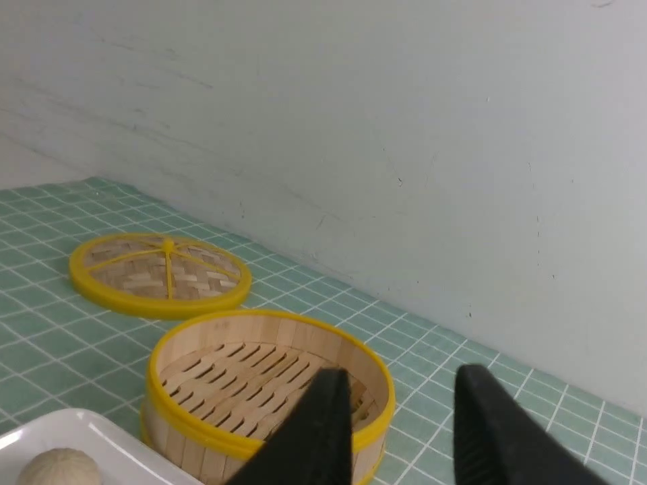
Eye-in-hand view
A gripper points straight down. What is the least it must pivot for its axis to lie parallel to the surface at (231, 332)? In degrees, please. 18
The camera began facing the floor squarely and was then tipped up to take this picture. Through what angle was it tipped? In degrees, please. 70
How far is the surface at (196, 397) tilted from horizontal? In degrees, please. 6
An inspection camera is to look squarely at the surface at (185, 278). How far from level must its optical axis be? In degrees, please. 79
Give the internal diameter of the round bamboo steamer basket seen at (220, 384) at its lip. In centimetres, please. 21.7
